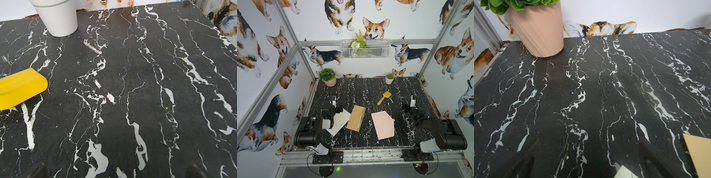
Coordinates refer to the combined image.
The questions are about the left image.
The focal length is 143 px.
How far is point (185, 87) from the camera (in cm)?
21.5
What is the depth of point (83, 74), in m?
0.245
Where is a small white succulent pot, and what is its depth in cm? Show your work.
Location: (56, 10)
Endpoints: (35, 10), (76, 4)
Apparent size = √((76 − 35)² + (10 − 4)²) = 41 px
Real size ≈ 7.7 cm
Depth = focal length × real size / apparent size = 143 × 7.7 / 41 = 26.9 cm
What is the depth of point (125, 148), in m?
0.169
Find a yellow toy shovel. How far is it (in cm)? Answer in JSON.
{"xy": [7, 90], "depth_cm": 20.0}
